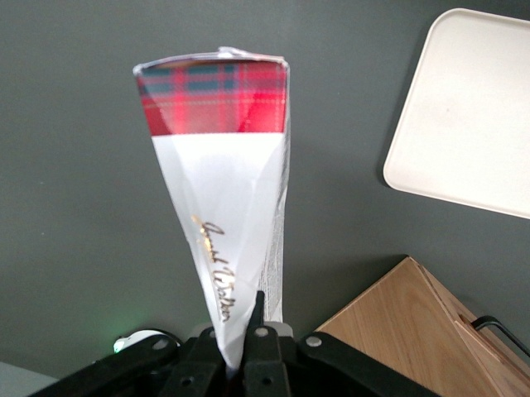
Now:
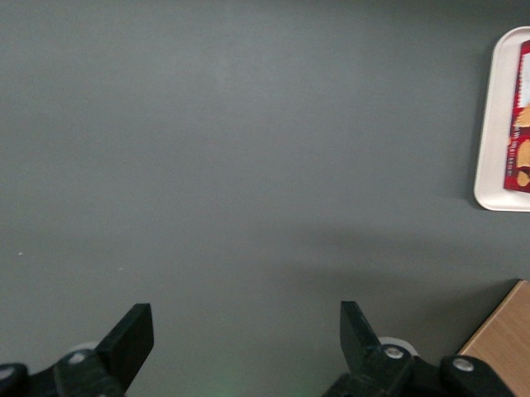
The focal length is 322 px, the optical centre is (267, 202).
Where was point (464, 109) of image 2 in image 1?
[390, 85]
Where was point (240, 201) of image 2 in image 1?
hidden
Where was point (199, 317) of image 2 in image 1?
[115, 241]
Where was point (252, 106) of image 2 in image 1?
[181, 40]
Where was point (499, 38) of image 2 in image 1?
[438, 16]
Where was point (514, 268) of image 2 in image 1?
[405, 245]
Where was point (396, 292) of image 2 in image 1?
[297, 249]
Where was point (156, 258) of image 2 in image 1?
[77, 179]
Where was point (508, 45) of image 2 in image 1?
[443, 25]
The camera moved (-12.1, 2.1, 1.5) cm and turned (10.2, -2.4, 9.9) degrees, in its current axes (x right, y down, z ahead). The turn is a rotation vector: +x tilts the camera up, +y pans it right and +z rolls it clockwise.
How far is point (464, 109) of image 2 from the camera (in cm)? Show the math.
Same point in image 1: (390, 85)
Lens distortion: small
Corrected for the turn = (390, 85) rotated by (-10.2, 2.4, -9.9) degrees = (382, 126)
Shift in x = 382 - 464 = -82 px
Pixels from centre = 382 - 267 = 115 px
Depth = (focal length × move right - pixels from centre × move ahead) / shift = (322 × (-12.1) - 115 × 1.5) / (-82) = (-3896.2 - 172.5) / (-82) = -4068.7 / (-82) = 49.6 cm
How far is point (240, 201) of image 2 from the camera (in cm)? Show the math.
Same point in image 1: hidden, so can't triangulate
Depth by eye ≈ 55.0 cm
